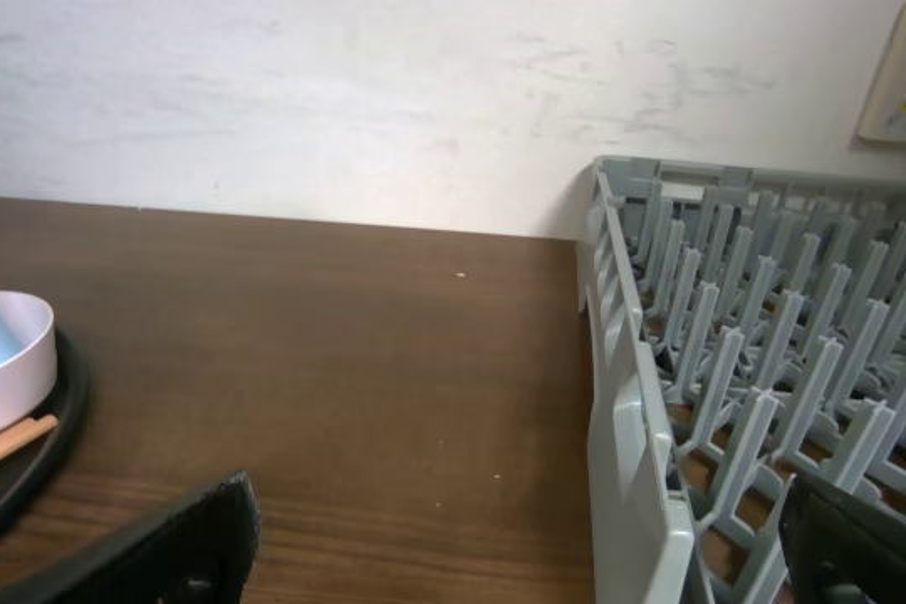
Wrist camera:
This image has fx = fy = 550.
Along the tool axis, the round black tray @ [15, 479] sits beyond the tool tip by 14.9cm.
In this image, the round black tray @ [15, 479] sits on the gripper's left.
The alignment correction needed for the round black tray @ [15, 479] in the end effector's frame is 26.7cm left and 13.6cm down.
